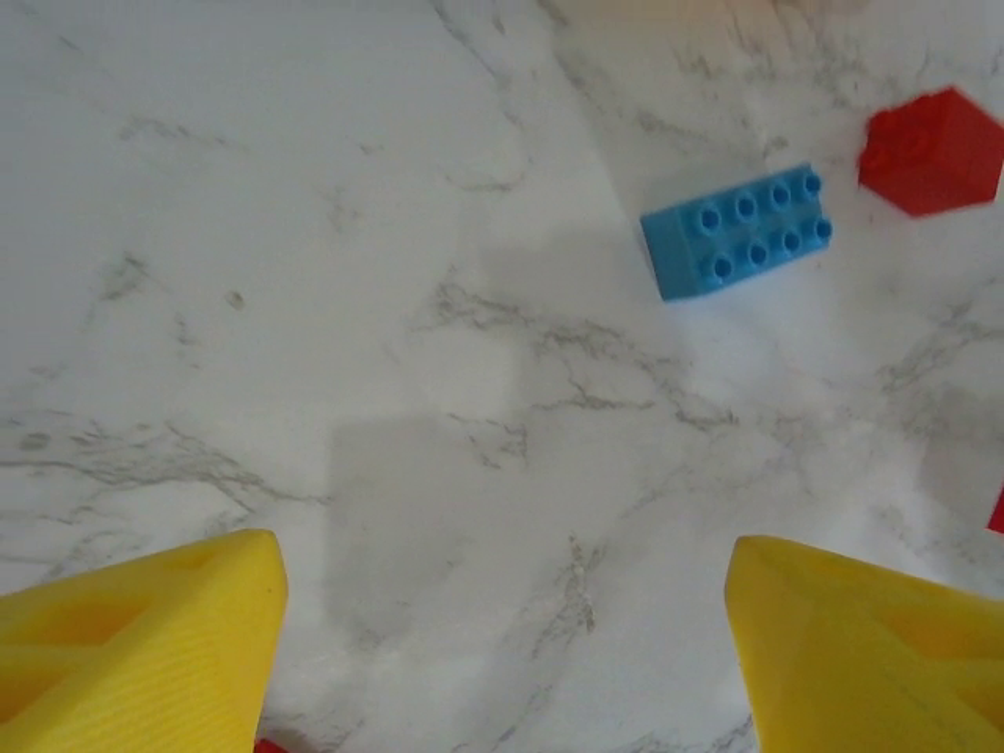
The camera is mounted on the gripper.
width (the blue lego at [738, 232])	1 inch
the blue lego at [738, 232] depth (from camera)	8 inches
